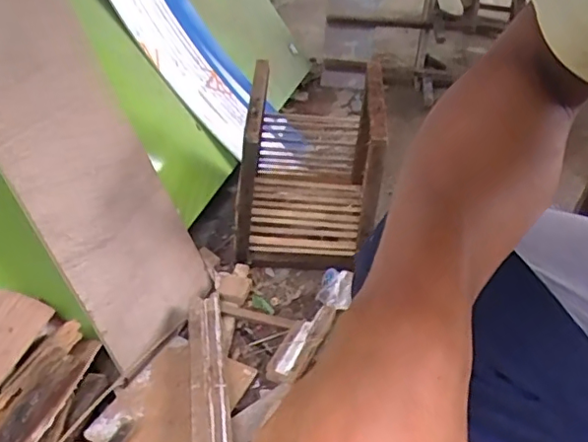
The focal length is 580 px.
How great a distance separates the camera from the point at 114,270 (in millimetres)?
1011

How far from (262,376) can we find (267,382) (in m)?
0.01

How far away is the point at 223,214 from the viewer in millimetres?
1435

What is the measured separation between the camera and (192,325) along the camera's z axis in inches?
42.07

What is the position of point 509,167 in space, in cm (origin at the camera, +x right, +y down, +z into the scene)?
(10.9, -2.7, 29.7)

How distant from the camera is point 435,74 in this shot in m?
2.40

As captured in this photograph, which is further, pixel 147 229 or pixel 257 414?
pixel 147 229

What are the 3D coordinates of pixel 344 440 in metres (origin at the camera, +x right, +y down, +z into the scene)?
(0.017, 0.076, 0.203)

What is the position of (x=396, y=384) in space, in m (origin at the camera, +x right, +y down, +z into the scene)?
(0.036, 0.058, 0.207)

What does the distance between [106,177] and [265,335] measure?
0.43 m

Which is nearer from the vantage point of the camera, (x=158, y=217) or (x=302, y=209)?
(x=158, y=217)

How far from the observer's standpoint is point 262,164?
145.0 cm

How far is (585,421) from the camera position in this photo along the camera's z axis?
332 millimetres

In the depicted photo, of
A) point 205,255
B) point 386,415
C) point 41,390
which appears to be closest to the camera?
point 386,415

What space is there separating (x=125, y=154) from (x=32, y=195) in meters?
0.30

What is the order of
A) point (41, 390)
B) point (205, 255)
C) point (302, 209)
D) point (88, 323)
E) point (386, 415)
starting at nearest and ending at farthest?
1. point (386, 415)
2. point (41, 390)
3. point (88, 323)
4. point (205, 255)
5. point (302, 209)

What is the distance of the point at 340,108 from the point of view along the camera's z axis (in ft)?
7.60

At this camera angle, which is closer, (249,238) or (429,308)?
(429,308)

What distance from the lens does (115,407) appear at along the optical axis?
3.012 ft

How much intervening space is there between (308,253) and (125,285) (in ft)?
1.52

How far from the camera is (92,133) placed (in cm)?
100.7

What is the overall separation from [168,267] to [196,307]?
11.0cm

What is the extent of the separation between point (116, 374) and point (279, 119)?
0.75 m
